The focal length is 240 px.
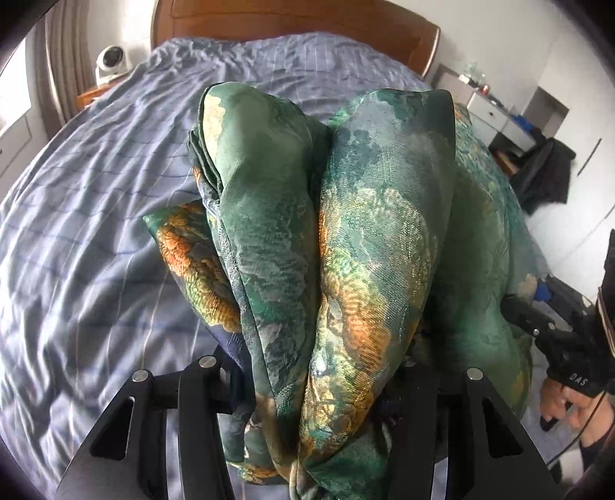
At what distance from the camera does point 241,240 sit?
0.070 metres

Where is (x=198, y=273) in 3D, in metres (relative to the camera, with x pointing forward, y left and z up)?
(0.094, 0.046, -0.008)

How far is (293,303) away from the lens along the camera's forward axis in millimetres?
71

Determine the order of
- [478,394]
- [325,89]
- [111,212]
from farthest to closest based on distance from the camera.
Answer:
[325,89] → [111,212] → [478,394]

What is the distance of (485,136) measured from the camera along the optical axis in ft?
3.866

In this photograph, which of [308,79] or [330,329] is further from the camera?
[308,79]

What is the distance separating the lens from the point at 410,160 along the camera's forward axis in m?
0.063

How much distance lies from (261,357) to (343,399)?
1.14 inches

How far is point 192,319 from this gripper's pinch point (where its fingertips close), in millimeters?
119

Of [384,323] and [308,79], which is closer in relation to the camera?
[384,323]

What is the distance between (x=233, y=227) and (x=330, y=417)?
0.220ft

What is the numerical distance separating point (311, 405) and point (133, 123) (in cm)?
60.7

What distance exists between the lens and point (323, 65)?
0.800m

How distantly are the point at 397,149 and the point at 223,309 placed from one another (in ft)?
0.277

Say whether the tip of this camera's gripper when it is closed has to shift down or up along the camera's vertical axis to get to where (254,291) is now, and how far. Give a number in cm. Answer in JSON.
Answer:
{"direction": "up", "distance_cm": 2.4}

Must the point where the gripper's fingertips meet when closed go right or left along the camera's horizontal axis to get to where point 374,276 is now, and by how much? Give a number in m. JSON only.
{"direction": "right", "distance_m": 0.019}

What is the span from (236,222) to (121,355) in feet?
0.628

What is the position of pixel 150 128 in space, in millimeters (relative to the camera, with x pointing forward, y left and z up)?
(364, 325, 265)

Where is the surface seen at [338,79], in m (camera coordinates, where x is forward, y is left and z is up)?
(0.810, -0.141, 0.759)

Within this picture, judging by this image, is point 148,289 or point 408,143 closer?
point 408,143

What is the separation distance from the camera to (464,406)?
0.052 meters

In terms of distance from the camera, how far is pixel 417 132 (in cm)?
6.3

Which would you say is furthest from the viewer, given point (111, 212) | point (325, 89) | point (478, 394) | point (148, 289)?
point (325, 89)

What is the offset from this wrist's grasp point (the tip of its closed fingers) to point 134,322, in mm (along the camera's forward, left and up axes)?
(37, 155, -26)

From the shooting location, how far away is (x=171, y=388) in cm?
6.5

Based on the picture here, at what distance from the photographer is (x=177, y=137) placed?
35.4cm

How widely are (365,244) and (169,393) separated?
8.2 centimetres
